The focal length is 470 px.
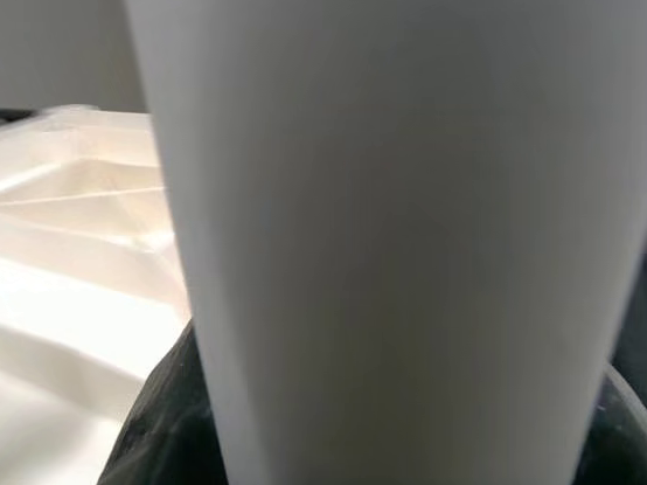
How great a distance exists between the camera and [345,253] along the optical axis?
0.049 metres

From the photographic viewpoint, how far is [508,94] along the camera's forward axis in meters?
0.043

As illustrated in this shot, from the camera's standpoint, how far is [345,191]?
46 millimetres

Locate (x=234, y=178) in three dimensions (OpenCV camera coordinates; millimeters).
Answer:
(-9, -7, 50)

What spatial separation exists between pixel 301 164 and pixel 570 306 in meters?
0.035

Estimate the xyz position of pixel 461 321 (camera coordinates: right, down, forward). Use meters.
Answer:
(0.015, 0.009, 0.052)

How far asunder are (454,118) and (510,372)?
3.1cm

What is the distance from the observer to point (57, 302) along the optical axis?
0.218 metres

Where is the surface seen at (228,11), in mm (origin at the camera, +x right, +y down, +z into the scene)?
(-9, -22, 43)

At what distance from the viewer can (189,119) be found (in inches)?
1.97

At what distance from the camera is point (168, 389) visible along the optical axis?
0.207 feet

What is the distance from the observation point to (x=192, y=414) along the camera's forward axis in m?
0.061

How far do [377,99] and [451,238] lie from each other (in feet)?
0.051

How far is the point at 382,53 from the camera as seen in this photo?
0.042 m

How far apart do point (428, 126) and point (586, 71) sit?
1.6cm

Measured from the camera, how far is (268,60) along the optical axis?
0.044m
